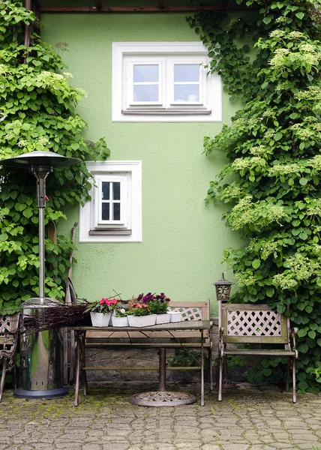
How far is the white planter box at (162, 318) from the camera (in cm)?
642.6
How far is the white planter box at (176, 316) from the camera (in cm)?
656.6
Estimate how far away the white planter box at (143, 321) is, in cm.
625.8
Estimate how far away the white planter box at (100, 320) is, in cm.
628.9
